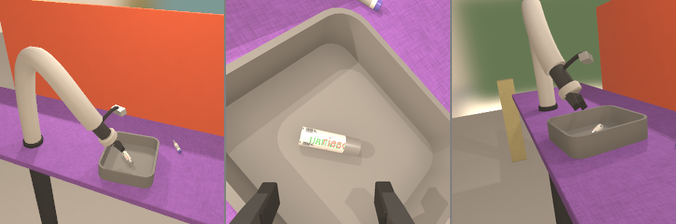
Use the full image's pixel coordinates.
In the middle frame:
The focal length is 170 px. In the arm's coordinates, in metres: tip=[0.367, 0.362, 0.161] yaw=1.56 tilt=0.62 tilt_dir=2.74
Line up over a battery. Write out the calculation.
Battery: at (329, 141)
Going straight down, the gripper lands at: (313, 179)
Offset right in the image ≈ 0.015 m
Offset up in the image ≈ 0.042 m
Image right, in the arm's axes = (cos(yaw), sin(yaw)) = (cos(1.56), sin(1.56)) = (0.011, 1.000)
Image up, in the arm's axes = (-sin(yaw), cos(yaw)) = (-1.000, 0.011)
Move = offset right × image right + offset up × image up = 0.015 × (0.011, 1.000) + 0.042 × (-1.000, 0.011) = (-0.042, 0.015) m
Goal = tip + move = (0.367, 0.362) + (-0.042, 0.015) = (0.325, 0.377) m
Distance to move = √((-0.042)² + 0.015²) = 0.045 m
Lined up before the move (within 0.02 m)? 0.045 ≥ 0.02, so no
